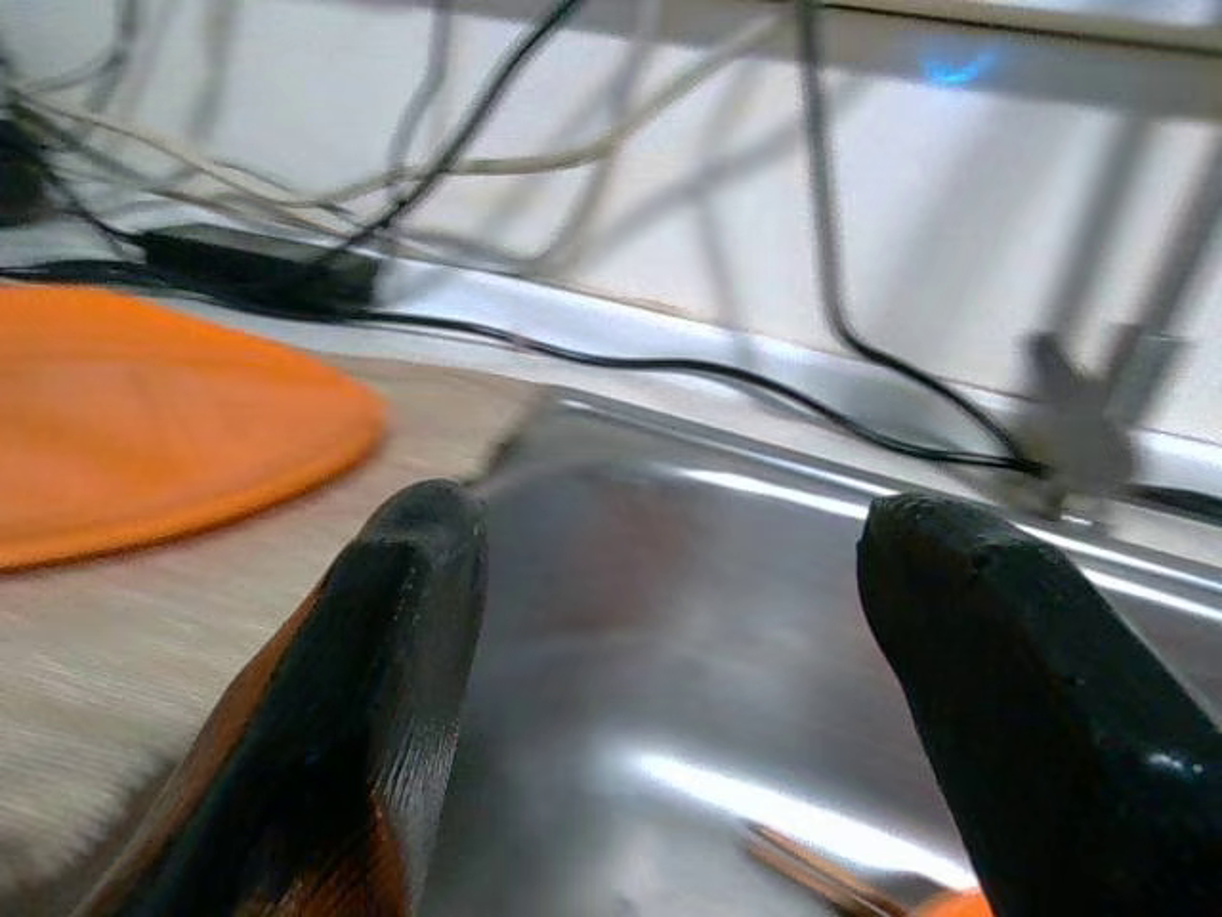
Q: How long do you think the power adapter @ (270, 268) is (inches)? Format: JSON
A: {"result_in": 6}
